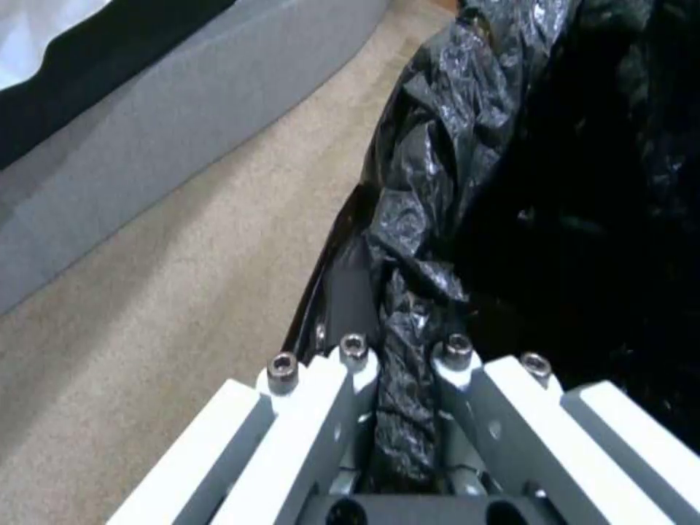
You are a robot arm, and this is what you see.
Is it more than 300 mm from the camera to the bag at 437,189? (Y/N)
N
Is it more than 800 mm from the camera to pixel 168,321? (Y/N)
N
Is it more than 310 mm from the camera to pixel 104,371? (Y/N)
Y
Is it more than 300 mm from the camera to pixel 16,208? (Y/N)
Y
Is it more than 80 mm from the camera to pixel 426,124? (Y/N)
Y
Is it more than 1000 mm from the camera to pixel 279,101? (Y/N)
N
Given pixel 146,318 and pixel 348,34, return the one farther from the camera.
pixel 348,34
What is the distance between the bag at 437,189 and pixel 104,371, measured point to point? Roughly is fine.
around 497 mm
